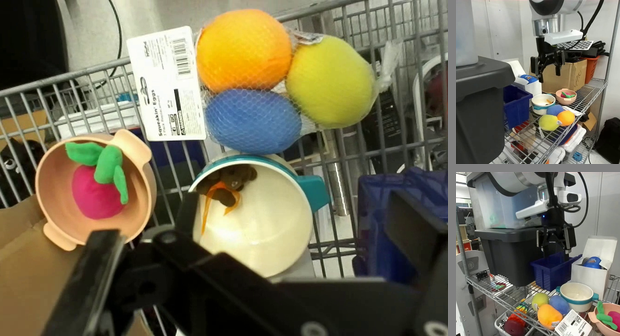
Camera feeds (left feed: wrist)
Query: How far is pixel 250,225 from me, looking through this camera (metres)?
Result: Roughly 0.377 meters.
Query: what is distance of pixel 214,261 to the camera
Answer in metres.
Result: Approximately 0.095 meters.
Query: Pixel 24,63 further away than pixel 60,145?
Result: yes
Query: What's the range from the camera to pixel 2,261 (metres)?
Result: About 0.325 meters from the camera.
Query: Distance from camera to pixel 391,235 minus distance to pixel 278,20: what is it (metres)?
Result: I'd say -0.161 meters.
